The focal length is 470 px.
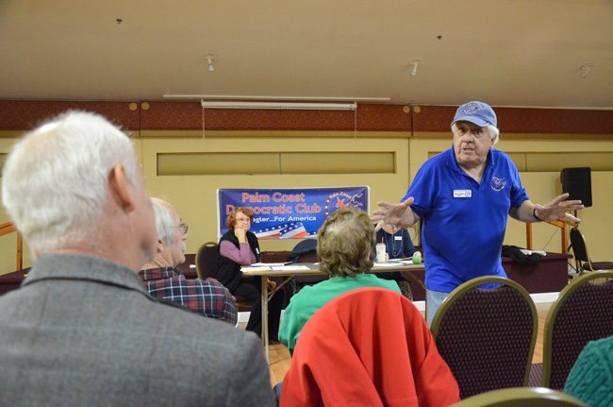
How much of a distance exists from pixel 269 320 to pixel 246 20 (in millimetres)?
3347

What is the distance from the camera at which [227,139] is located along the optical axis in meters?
7.16

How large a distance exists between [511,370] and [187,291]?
1.09m

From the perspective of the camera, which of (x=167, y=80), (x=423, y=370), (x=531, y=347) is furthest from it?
(x=167, y=80)

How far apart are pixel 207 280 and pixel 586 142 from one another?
850 centimetres

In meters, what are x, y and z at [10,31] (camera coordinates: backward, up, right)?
(-5.28, 1.93, -3.32)

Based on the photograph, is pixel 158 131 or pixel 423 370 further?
pixel 158 131

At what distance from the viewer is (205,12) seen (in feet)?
17.1

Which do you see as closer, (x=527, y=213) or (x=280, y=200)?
(x=527, y=213)

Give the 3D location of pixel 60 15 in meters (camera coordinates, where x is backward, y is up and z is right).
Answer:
(-5.10, 2.04, -2.67)

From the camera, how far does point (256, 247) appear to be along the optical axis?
181 inches

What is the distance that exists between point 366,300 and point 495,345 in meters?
0.58

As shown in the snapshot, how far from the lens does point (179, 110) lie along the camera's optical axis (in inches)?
275

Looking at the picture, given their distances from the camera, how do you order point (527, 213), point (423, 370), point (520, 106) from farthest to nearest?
point (520, 106) > point (527, 213) > point (423, 370)

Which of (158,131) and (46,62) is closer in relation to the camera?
(46,62)

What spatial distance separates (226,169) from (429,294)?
18.1 feet

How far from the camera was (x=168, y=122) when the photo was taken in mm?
6984

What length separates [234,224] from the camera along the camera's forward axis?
4.45 m

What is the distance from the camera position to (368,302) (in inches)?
47.8

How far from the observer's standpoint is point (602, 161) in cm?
833

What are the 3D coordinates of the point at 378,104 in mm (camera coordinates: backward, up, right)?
(-7465, 1573, 1146)

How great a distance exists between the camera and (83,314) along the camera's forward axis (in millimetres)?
543

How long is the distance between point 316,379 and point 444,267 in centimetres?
102
